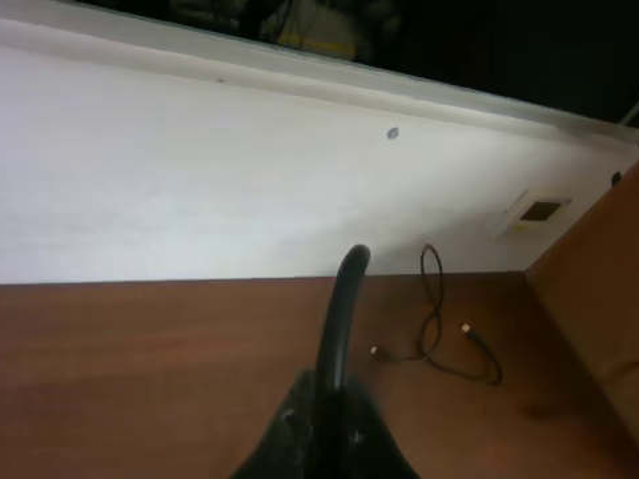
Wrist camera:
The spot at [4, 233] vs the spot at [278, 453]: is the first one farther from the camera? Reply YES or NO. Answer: YES
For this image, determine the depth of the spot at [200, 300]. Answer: 0.709 m
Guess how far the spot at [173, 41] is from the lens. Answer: 0.455 m
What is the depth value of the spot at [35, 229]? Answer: 0.562 m
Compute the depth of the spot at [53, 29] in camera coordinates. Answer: 0.407 m
